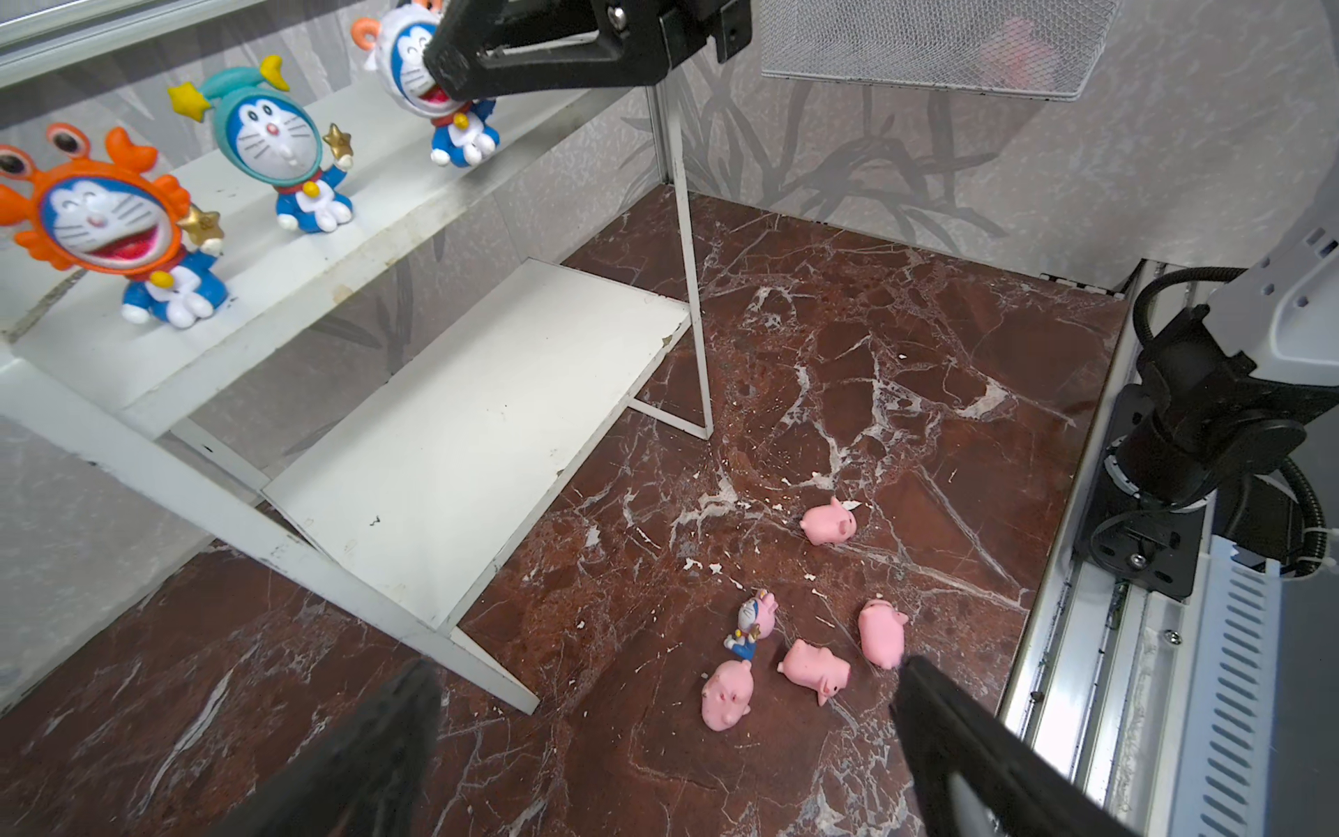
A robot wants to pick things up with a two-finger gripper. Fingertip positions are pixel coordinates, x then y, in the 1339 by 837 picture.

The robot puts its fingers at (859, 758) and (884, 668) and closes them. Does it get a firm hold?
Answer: No

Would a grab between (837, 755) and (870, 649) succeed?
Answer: No

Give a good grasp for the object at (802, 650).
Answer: [[801, 707], [823, 640]]

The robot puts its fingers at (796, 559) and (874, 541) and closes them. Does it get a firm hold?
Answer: No

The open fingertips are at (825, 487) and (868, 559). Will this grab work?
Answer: Yes

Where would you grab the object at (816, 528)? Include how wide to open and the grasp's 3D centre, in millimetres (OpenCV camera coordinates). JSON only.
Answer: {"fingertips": [[810, 504], [845, 557]], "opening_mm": 54, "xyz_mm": [144, 96, 424]}

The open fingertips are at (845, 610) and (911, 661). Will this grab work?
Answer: Yes

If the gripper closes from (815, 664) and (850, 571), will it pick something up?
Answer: No

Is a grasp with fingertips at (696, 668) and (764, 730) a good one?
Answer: Yes

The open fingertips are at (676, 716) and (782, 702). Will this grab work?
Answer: Yes

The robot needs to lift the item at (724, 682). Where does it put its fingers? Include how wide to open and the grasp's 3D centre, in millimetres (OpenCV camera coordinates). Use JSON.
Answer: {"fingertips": [[707, 668], [753, 730]], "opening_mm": 51, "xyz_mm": [47, 199, 354]}

